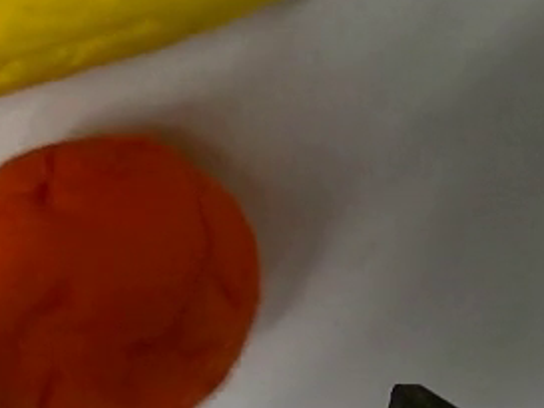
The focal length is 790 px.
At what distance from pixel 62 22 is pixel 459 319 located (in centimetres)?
11.4

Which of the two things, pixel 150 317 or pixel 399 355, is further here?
pixel 399 355

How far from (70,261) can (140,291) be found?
0.013 m

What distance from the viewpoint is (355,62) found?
0.158 metres

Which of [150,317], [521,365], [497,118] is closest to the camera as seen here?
[150,317]

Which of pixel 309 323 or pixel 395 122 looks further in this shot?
pixel 309 323

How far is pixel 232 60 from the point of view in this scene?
0.161 metres

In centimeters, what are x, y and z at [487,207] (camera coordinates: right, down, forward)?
(4.4, 0.1, 16.9)

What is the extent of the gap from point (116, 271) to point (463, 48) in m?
0.077

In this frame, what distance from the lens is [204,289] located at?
0.463 feet

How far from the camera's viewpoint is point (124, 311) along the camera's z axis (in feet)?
0.438

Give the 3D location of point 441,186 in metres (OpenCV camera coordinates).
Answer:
(0.035, -0.003, 0.168)

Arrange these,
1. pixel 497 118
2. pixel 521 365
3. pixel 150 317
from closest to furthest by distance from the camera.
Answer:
pixel 150 317 < pixel 497 118 < pixel 521 365

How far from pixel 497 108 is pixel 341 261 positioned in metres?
0.047

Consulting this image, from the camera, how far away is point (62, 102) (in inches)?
6.72

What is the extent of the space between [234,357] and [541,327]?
7.5 cm

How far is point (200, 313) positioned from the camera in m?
0.140

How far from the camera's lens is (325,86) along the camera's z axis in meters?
0.162

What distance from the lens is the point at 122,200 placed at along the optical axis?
0.455 ft

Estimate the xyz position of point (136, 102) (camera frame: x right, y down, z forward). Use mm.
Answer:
(-29, -21, 168)

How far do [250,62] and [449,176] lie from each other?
1.85 inches

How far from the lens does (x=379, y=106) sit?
162 millimetres
